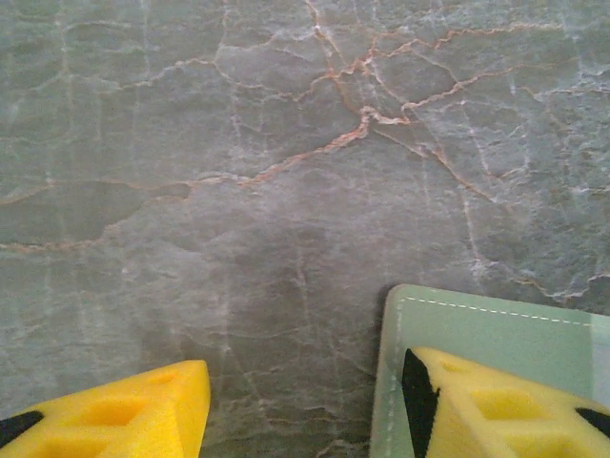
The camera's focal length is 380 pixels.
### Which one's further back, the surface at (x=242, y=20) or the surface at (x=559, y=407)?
The surface at (x=242, y=20).

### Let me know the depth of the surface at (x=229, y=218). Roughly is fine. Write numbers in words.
Ten centimetres.

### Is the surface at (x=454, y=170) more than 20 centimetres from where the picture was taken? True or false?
False.

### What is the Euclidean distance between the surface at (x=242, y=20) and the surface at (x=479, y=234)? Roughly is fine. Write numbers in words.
Nine centimetres.

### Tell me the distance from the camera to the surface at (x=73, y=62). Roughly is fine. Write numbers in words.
Ten centimetres.

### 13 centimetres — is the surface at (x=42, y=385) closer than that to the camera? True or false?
True.

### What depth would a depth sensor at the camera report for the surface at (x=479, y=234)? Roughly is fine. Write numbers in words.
Eleven centimetres.

